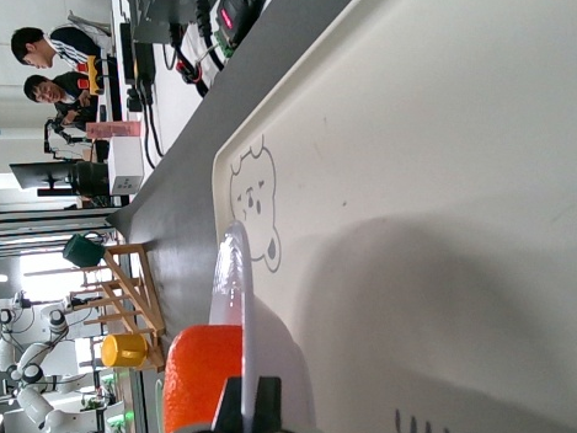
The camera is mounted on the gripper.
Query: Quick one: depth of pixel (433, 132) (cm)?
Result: Maybe 18.6 cm.
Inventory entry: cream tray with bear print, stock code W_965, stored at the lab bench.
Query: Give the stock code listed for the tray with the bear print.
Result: The stock code listed for the tray is W_965.
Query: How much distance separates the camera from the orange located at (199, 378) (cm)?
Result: About 19.1 cm from the camera.
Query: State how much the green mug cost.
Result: The photo doesn't show what the green mug cost, so I can't tell.
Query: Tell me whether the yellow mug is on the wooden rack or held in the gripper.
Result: The yellow mug is on the wooden rack.
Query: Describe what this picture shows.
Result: A sideways view of a lab workspace shows a pale tray with a cartoon bear drawing, a bright orange object beside a whitish translucent dish, mugs on a wooden rack, and people and robot arms in the background.
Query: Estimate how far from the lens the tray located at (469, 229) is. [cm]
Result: 17.1 cm.
